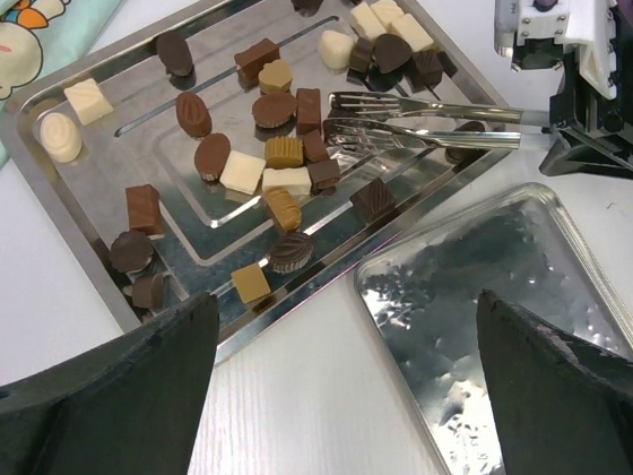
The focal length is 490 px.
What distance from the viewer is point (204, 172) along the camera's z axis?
1.202ft

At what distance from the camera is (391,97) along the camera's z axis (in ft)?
1.323

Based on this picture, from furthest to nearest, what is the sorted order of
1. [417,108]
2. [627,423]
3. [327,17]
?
[327,17] > [417,108] > [627,423]

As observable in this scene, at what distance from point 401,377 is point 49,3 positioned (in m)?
0.384

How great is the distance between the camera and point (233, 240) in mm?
367

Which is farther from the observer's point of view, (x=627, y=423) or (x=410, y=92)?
(x=410, y=92)

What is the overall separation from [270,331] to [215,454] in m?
0.087

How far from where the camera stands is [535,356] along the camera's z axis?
96mm

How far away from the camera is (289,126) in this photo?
0.394m

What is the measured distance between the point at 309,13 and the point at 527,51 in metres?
0.256

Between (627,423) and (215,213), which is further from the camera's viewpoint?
(215,213)

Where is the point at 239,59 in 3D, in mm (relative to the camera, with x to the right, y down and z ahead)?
(-61, -142, 395)

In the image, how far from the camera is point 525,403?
0.334ft

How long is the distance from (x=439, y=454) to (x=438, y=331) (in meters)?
0.083

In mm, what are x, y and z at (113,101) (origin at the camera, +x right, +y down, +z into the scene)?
(-159, -107, 395)

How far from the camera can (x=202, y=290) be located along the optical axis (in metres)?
0.355

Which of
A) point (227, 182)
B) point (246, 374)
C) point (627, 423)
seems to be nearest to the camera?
point (627, 423)

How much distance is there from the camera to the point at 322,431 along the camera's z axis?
1.092 feet

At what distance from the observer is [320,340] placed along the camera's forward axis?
1.150ft

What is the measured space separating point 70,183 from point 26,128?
0.054m

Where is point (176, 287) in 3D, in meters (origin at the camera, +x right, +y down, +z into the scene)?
(-0.098, 0.036, 0.354)

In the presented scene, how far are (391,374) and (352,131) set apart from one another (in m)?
0.192
